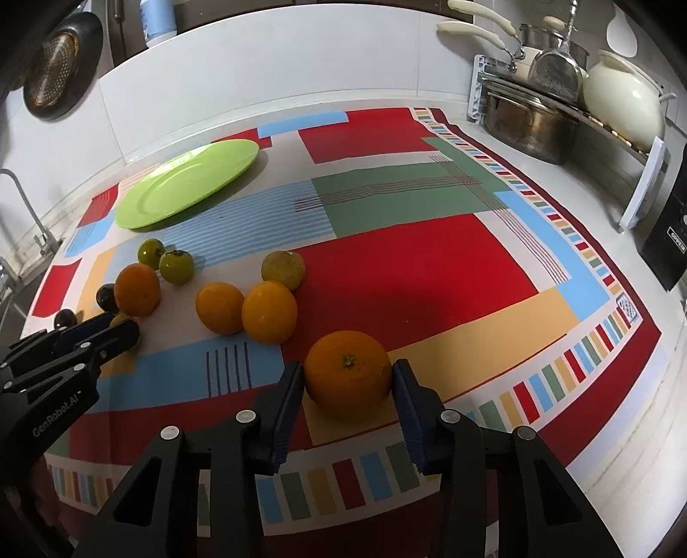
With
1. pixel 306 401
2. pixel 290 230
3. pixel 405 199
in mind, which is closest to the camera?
pixel 306 401

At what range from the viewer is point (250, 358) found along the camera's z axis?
0.143 metres

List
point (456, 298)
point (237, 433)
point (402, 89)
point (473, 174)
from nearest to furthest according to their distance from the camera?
point (237, 433), point (456, 298), point (473, 174), point (402, 89)

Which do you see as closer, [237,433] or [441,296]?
[237,433]

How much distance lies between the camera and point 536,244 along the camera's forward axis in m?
0.196

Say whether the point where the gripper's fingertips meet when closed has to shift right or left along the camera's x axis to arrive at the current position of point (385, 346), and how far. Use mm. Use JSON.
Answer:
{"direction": "right", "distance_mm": 20}

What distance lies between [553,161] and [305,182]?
0.451 m

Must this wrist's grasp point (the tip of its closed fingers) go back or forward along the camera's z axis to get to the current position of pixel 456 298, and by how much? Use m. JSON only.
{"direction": "forward", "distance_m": 0.034}

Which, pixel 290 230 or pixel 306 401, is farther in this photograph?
pixel 290 230

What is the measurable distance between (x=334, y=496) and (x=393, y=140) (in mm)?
406

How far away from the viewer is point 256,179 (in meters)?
0.275

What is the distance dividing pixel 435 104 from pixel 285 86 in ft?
0.961

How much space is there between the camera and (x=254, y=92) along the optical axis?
331 mm

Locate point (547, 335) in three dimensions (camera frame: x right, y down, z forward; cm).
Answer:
(13.7, 2.7, 14.1)

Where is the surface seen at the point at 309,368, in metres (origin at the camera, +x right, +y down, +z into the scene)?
(-0.016, 0.032, 0.110)

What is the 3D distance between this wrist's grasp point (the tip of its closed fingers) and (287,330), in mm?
38

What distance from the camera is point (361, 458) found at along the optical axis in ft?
0.357

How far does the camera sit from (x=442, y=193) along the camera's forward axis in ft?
0.791

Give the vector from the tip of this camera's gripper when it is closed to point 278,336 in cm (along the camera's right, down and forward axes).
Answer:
(-3.7, -1.5, 0.5)

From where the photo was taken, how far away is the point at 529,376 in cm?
12.6

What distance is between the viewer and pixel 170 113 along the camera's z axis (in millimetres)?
299

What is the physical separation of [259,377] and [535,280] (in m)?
0.208

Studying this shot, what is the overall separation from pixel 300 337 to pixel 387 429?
2.81 inches

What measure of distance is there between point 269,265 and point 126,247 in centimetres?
21.9

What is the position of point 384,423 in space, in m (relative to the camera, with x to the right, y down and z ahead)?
(0.018, 0.063, 0.119)

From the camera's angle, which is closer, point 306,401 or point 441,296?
point 306,401

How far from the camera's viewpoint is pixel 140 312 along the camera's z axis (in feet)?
0.496
